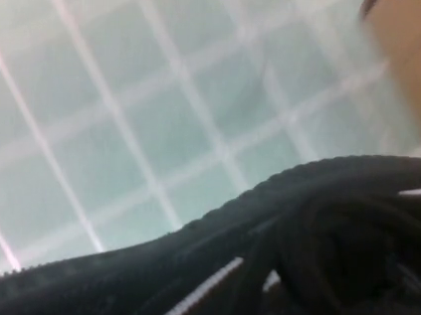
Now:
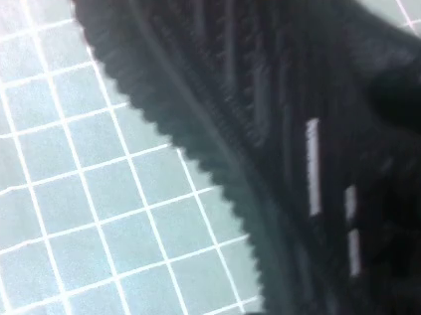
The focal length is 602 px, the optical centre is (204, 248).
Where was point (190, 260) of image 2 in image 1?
[183, 182]
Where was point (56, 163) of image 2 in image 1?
out of view
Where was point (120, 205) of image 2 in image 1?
[66, 111]
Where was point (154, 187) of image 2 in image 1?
[111, 76]
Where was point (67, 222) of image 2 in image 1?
out of view
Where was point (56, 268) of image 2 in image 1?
out of view
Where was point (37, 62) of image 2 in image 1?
out of view
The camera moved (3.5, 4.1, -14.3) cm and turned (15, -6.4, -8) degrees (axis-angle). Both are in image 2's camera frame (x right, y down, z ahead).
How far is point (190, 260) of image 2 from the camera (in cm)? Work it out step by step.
In image 1: (183, 182)
Lens distortion: small
With the camera's turn undone = (183, 182) rotated by (-15, 6.4, 8) degrees = (249, 343)
Disparity in y = 343 − 260 = 83 px
Pixels from centre = 343 − 248 = 95 px
Depth = (focal length × move down − pixels from centre × move ahead) ÷ disparity = (602 × 4.1 − 95 × (-14.3)) ÷ 83 = (2468.2 − (-1358.5)) ÷ 83 = 3826.7 ÷ 83 = 46.1 cm
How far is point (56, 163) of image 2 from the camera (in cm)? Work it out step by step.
In image 1: out of view, so can't triangulate
Depth by eye ≈ 49.9 cm
